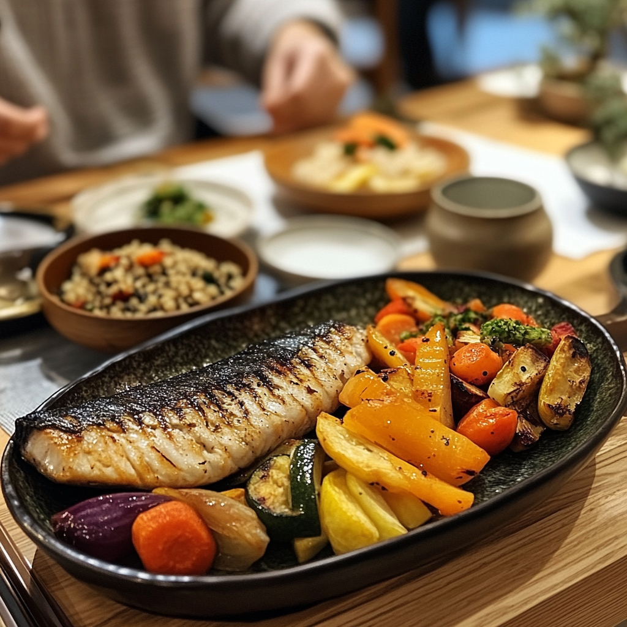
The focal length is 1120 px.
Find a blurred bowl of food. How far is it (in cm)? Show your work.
Location: (139, 283)
Edge pixels: (42, 300), (256, 262)
Size in pixels = √((256 - 42)² + (300 - 262)²) = 217 px
Physical size ≈ 14.2 cm
Distance from the camera = focal length × physical size / size in pixels = 1120 × 14.2 / 217 = 73.3 cm
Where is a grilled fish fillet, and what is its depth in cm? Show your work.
Location: (198, 415)
Edge pixels: (35, 465), (368, 360)
Size in pixels = √((368 - 35)² + (465 - 360)²) = 349 px
Physical size ≈ 18.0 cm
Distance from the camera = focal length × physical size / size in pixels = 1120 × 18.0 / 349 = 57.8 cm
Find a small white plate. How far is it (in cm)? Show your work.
Location: (140, 188)
Edge pixels: (71, 204), (252, 204)
Size in pixels = 252 - 71 = 181 px
Physical size ≈ 14.4 cm
Distance from the camera = focal length × physical size / size in pixels = 1120 × 14.4 / 181 = 89.1 cm
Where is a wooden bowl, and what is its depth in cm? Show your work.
Location: (136, 324)
Edge pixels: (42, 308), (256, 259)
Size in pixels = √((256 - 42)² + (308 - 259)²) = 220 px
Physical size ≈ 14.0 cm
Distance from the camera = focal length × physical size / size in pixels = 1120 × 14.0 / 220 = 71.3 cm
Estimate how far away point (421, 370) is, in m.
0.597
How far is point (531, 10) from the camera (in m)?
1.165
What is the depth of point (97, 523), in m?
0.534
